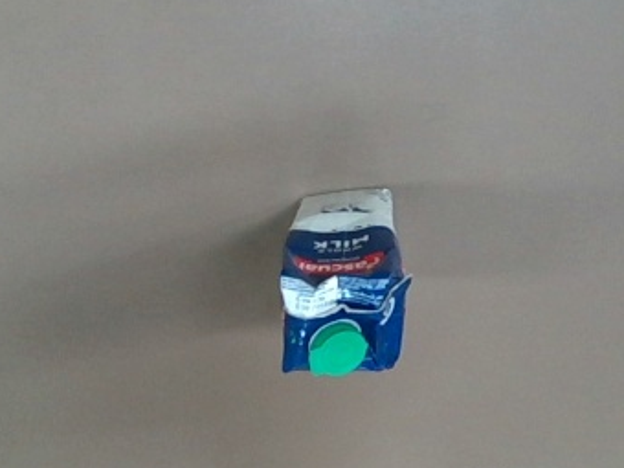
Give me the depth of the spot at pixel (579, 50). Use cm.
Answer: Approx. 54.0 centimeters.
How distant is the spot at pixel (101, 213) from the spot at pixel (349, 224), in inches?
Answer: Approx. 8.9 inches.
